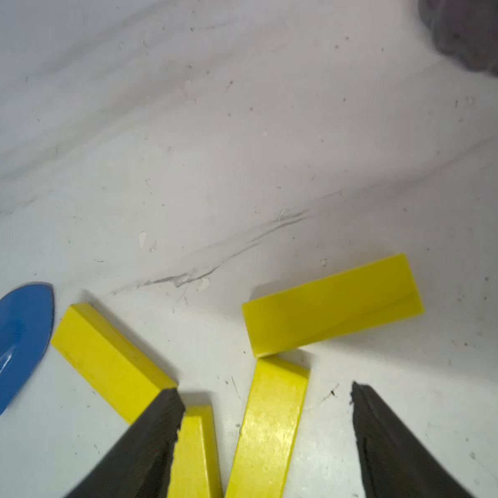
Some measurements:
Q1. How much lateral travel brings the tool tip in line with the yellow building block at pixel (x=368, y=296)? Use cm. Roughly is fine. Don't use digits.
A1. Five centimetres to the right

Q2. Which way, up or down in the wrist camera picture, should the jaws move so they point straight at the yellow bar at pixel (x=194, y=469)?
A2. Down

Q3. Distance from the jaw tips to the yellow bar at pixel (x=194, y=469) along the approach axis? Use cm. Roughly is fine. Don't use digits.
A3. Three centimetres

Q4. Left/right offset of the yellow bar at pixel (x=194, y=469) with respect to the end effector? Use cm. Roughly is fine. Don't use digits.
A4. Four centimetres to the left

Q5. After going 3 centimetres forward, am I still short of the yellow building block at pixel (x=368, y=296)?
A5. Yes

